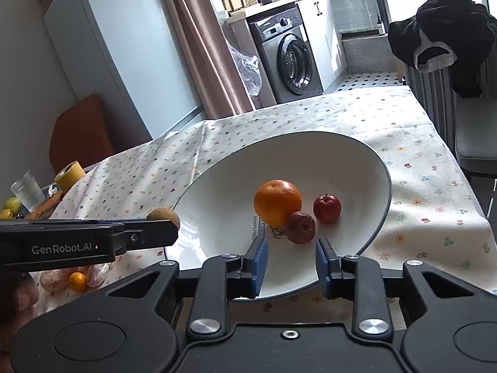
### Give me the width of the dark red round fruit located at (x=327, y=206), please. (Unit: cm)
2.4 cm

### How far does the camera sit from the white plate? (Unit: cm)
28.6 cm

### Any idea how far the white plate located at (x=219, y=218) is from the dark red round fruit located at (x=327, y=206)? (Unit: cm)
11.7 cm

### Estimate how far from the lens the dark red round fruit located at (x=327, y=206) is. (Unit: cm)
23.4 cm

